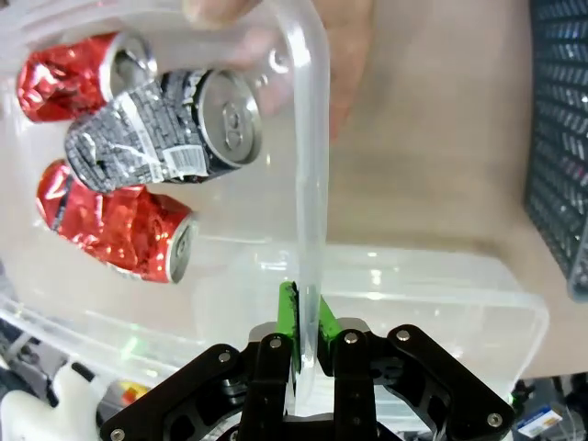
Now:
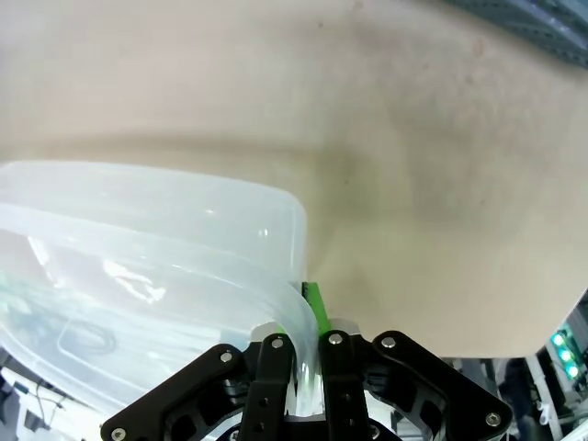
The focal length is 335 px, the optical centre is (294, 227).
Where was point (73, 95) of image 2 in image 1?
[344, 245]
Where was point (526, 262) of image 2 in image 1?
out of view
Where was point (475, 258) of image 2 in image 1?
[568, 316]
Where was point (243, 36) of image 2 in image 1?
[472, 219]
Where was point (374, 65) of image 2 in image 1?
[533, 230]
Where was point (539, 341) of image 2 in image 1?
out of view
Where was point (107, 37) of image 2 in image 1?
[380, 211]
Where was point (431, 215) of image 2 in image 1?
[549, 298]
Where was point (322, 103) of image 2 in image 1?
[506, 252]
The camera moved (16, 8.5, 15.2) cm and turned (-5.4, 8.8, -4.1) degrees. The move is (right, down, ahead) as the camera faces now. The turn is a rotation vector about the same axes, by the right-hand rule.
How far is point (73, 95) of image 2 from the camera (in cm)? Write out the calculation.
Match in image 1: (344, 245)
Lens distortion: too large to triangulate
Estimated depth ~ 19.4 cm
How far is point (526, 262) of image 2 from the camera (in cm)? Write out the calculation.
Match in image 1: out of view, so can't triangulate
Estimated depth ~ 23.9 cm
